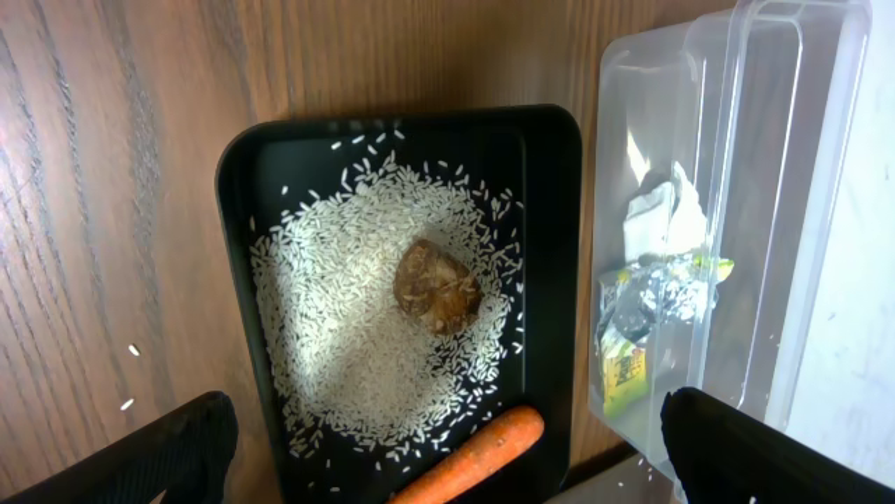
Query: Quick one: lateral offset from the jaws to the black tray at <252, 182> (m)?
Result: left by 0.093 metres
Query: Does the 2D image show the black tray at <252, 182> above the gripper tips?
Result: yes
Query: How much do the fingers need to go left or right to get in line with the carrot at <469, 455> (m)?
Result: right by 0.013 metres
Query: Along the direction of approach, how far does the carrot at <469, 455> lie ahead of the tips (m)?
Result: about 0.145 metres
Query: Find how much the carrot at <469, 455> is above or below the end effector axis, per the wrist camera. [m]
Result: down by 0.185 metres
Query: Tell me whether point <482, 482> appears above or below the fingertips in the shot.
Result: below
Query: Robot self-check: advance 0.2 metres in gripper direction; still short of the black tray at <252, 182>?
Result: no
